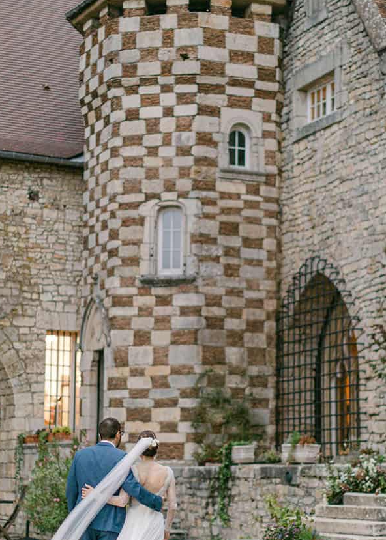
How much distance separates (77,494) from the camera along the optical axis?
25.8 feet

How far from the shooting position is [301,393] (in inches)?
637

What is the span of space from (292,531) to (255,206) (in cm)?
810

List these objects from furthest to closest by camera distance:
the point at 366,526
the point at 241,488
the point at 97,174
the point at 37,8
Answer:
the point at 37,8, the point at 97,174, the point at 241,488, the point at 366,526

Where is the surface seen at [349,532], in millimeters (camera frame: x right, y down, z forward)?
(1408, 2368, 10812)

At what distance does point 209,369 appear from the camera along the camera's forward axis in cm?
1602

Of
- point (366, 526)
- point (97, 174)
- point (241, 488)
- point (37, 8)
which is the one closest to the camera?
point (366, 526)

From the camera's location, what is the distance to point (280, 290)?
16.8 meters

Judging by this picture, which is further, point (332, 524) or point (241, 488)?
point (241, 488)

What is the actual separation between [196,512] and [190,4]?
7.03 m

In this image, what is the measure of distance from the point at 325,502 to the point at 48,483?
192 inches

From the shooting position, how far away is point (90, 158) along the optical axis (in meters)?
17.9

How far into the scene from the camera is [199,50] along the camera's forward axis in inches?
652

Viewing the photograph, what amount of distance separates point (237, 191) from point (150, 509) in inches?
368

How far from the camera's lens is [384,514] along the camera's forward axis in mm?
10912

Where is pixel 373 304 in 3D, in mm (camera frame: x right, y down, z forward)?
(2187, 418, 14437)

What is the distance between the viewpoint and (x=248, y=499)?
565 inches

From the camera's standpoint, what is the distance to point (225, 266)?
53.9 ft

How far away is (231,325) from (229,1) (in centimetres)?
458

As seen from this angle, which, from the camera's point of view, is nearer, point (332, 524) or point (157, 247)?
point (332, 524)

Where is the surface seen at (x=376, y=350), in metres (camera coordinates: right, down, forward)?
(2.19, 0.97, 14.27)

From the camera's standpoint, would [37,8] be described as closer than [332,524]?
No

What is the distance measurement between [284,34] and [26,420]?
6.93 m
